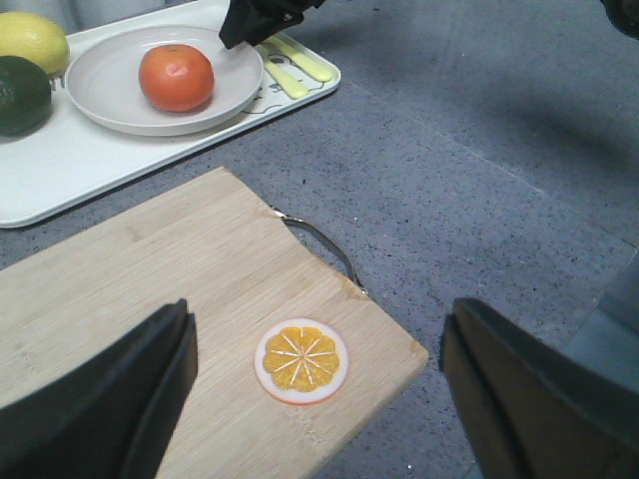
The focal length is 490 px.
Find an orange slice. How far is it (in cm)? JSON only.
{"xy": [301, 354], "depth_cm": 31.0}
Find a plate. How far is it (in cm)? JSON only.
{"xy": [101, 79], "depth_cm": 54.1}
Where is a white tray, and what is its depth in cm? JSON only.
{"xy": [70, 162], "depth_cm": 44.7}
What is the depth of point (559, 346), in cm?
34.5
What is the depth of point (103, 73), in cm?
54.5
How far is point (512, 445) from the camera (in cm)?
8.6
